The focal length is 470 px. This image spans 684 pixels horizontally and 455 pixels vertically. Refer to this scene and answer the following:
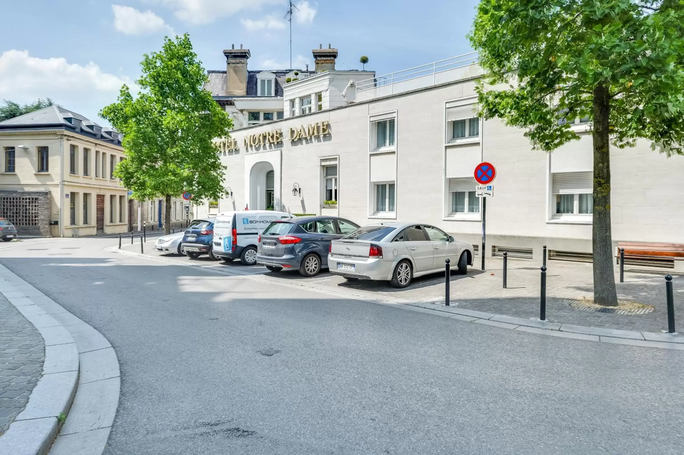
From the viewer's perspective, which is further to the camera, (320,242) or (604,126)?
(320,242)

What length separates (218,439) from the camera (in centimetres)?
359

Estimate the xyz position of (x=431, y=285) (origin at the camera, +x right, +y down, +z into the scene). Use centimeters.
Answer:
(213, 137, 1126)

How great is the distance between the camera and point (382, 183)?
21875 millimetres

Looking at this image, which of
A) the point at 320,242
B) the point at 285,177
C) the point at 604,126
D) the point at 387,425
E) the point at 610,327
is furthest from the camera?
the point at 285,177

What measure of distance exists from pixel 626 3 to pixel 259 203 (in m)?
25.1

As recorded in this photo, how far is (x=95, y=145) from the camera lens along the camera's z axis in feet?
127

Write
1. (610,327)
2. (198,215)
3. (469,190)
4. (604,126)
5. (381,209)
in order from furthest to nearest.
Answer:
(198,215)
(381,209)
(469,190)
(604,126)
(610,327)

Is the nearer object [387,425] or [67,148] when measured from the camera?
[387,425]

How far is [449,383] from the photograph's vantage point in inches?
189

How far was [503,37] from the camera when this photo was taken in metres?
8.03

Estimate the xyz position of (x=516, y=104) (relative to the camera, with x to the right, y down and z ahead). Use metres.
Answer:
(3.23, -2.27, 8.77)

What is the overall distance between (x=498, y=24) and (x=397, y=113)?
12656mm

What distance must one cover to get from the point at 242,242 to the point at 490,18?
10.2 metres

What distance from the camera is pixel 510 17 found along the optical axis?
7.62 metres

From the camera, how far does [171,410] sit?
414cm

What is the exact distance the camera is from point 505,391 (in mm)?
4621

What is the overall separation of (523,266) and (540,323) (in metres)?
7.78

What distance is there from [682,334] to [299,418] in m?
5.93

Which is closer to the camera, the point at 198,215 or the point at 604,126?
the point at 604,126

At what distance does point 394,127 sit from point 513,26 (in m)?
13.5

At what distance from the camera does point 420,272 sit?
11.4 metres

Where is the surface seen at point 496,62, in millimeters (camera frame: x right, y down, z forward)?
(2969, -3175, 9133)
